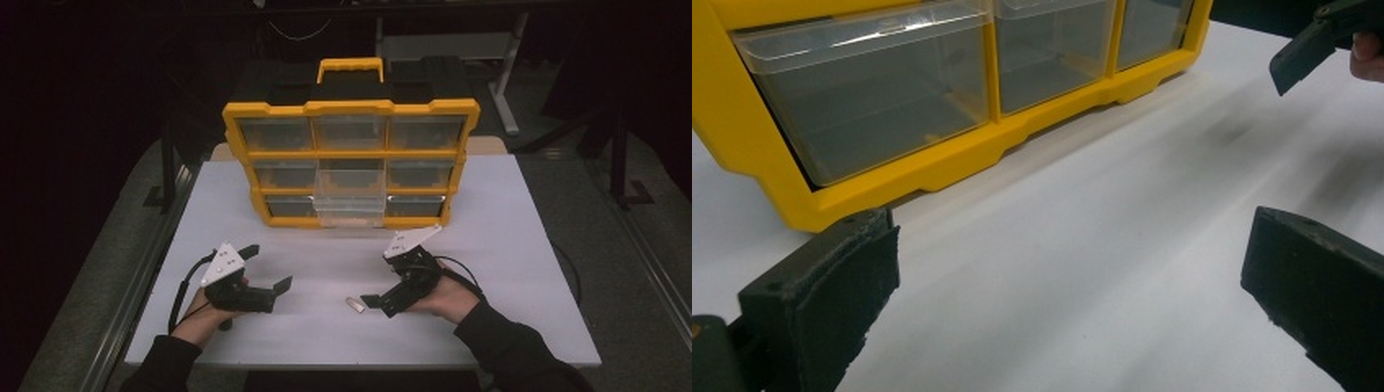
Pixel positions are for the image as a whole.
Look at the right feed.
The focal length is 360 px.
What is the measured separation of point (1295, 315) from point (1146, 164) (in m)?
0.195

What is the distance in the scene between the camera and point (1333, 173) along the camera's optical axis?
0.257 meters

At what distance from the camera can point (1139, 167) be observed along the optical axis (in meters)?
0.261

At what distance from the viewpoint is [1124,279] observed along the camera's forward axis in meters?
0.188

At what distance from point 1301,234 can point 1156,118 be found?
0.836 ft

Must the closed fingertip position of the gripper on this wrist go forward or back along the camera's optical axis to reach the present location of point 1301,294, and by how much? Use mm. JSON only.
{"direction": "back", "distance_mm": 40}

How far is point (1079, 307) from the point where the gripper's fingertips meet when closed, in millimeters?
79

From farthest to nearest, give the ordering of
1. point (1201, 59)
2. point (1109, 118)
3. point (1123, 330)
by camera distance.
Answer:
point (1201, 59), point (1109, 118), point (1123, 330)

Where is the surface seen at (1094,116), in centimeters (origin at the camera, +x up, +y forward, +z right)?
(7.0, 31.2, 4.9)

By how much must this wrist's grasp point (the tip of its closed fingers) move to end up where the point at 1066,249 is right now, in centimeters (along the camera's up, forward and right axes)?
(-2.3, 8.9, 0.7)

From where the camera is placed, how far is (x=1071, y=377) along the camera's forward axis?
15.1 cm

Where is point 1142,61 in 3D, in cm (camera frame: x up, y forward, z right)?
(12.8, 33.4, 9.9)

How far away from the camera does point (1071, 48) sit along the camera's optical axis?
260mm

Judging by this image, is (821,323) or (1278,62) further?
(1278,62)

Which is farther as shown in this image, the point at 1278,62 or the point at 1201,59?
the point at 1201,59

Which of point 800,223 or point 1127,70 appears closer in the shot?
point 800,223

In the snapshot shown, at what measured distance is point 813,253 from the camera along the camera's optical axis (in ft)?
0.224

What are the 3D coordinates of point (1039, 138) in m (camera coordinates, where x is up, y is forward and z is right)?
(0.047, 0.284, 0.001)

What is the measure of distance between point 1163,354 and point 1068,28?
211mm

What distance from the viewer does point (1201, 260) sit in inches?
7.80

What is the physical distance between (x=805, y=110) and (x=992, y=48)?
105 millimetres

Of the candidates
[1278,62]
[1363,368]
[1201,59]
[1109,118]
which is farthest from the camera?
[1201,59]

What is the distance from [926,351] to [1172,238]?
0.146 metres

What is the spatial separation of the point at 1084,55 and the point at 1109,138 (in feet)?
0.218

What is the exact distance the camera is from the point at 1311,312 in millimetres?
72

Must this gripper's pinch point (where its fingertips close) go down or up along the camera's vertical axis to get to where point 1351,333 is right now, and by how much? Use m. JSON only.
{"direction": "down", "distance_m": 0.018}

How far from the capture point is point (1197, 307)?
0.577 ft
